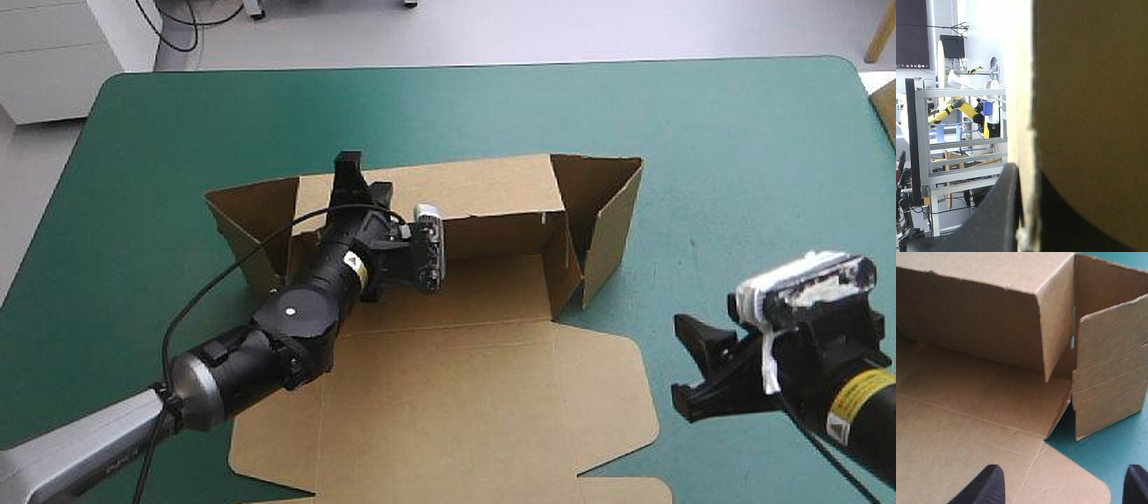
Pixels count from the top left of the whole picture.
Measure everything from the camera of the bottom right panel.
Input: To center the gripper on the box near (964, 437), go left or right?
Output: My answer: left.
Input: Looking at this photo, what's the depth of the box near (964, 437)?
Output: I'd estimate 0.426 metres.
